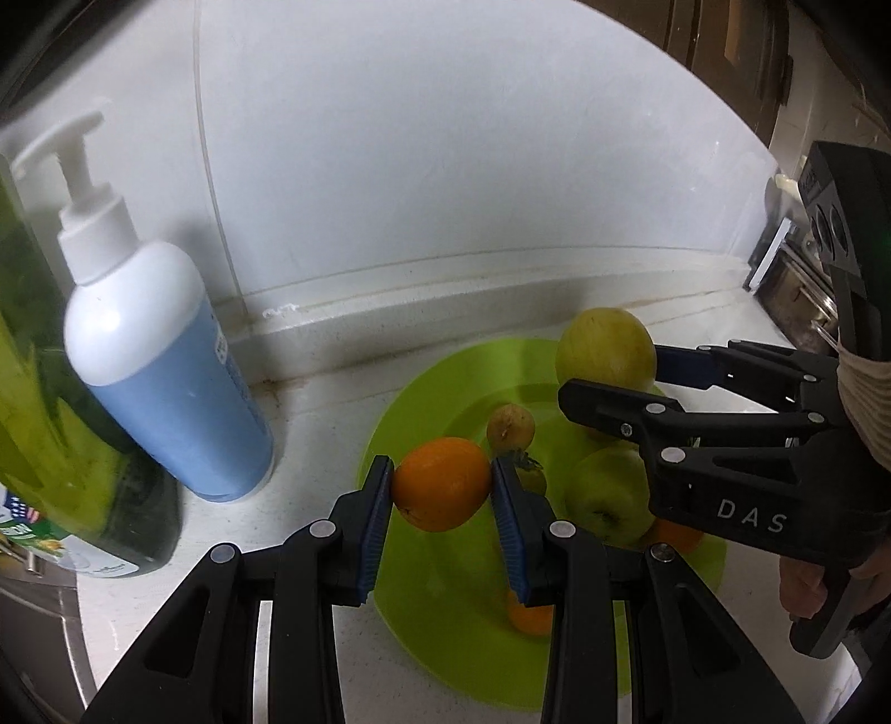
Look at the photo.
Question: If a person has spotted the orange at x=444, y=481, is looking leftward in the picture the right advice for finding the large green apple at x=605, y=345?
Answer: no

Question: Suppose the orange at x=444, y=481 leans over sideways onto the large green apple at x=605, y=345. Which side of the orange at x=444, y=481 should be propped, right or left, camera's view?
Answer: right

